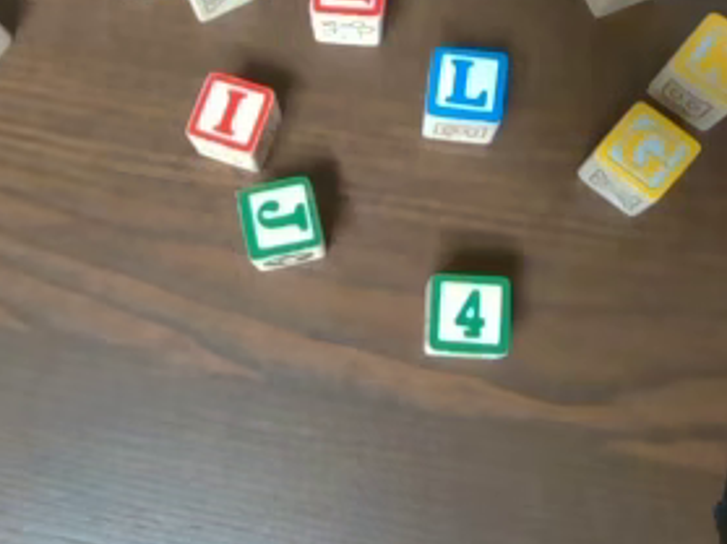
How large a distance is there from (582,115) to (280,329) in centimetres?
15.9

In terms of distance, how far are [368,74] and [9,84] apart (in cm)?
16.8

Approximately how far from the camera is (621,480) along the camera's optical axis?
35.3 centimetres

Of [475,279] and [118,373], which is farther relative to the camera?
[118,373]

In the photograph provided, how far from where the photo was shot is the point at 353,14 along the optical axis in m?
0.349

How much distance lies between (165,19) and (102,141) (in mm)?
65

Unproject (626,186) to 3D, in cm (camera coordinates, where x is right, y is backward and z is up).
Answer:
(10.1, -34.3, 3.4)

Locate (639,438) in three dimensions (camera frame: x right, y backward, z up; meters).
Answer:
(0.108, -0.355, -0.066)

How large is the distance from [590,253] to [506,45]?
0.322ft

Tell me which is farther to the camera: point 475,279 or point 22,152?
point 22,152

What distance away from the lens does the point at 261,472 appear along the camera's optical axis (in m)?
0.353

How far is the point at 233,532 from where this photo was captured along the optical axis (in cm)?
34.9

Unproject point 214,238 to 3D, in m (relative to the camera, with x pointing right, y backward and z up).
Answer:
(-0.066, -0.366, 0.015)

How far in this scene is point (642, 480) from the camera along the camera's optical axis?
0.353 meters

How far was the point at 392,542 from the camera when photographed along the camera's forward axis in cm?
34.9

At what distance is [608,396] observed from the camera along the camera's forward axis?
357 millimetres

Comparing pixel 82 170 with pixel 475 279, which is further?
pixel 82 170

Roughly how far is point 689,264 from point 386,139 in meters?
0.135

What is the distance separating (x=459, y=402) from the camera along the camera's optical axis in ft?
1.170

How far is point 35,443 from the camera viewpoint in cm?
35.4

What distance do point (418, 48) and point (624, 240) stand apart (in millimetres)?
121
